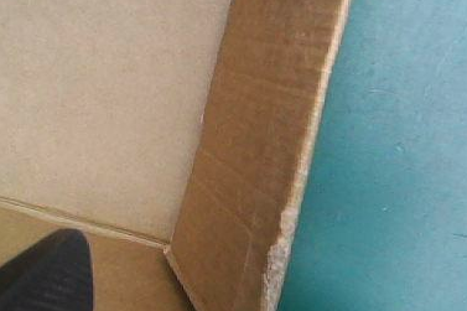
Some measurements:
Which side of the fingers is the box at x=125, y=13 on, and how far over? In cm, please. Round it. Say it as you would aloud. Left: eight centimetres
Checking: how far is the box from my camera right now? In cm, please. Round it. Say it as you would aloud. Twenty-eight centimetres
